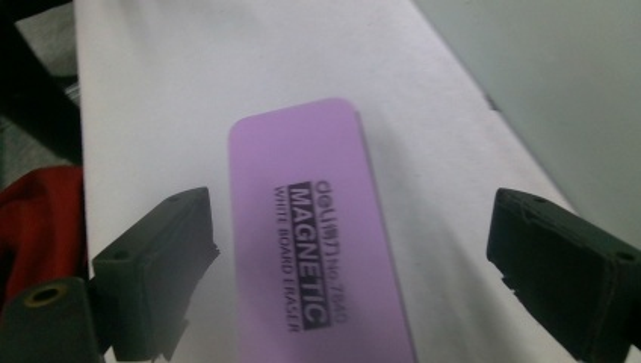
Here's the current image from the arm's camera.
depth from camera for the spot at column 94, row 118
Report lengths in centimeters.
18 centimeters.
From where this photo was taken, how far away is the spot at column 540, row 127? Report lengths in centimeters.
13 centimeters.
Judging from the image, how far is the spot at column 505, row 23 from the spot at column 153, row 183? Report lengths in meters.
0.17 meters.
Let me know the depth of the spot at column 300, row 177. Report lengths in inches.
4 inches.
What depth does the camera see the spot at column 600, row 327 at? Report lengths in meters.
0.06 meters.
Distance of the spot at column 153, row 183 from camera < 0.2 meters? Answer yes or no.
Yes.
